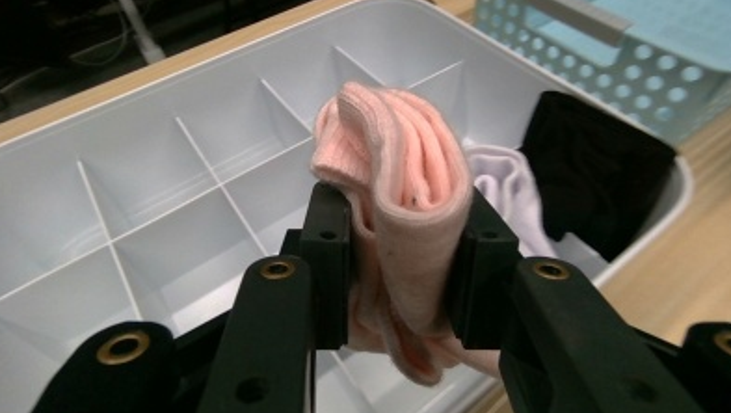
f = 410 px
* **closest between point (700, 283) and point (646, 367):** Point (646, 367).
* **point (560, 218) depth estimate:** 18.3 centimeters.
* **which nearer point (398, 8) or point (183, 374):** Point (183, 374).
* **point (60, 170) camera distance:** 24.0 centimeters.
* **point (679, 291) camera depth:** 23.1 centimeters.
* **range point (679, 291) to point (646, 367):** 23.2 centimeters.
